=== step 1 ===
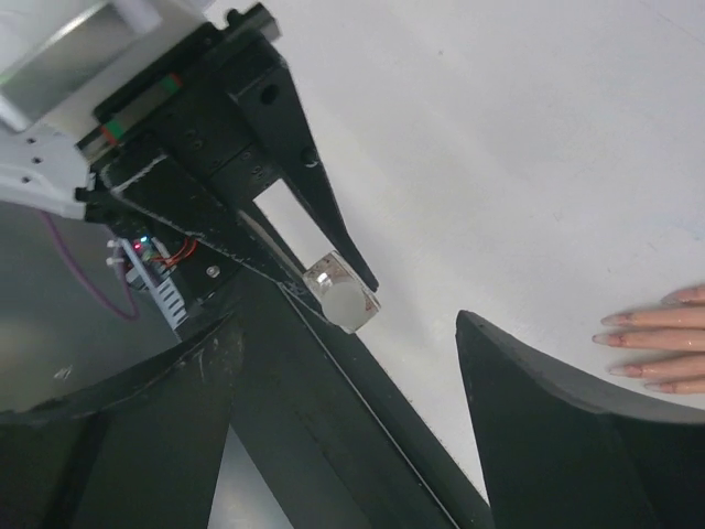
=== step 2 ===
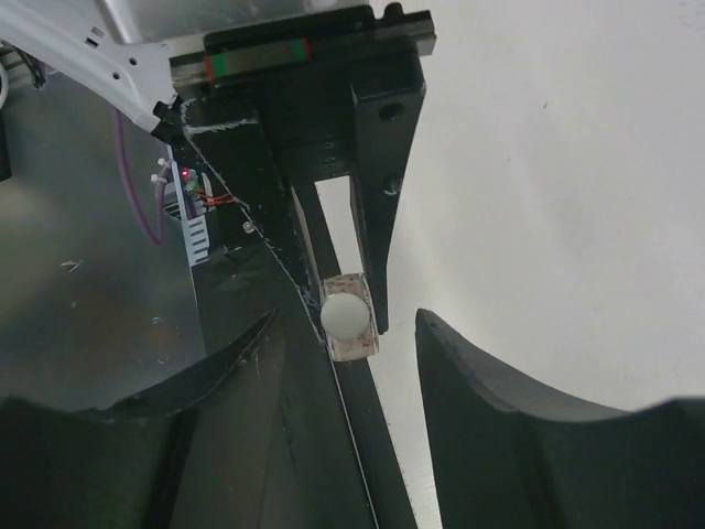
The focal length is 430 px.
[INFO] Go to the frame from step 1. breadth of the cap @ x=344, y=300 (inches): 0.7
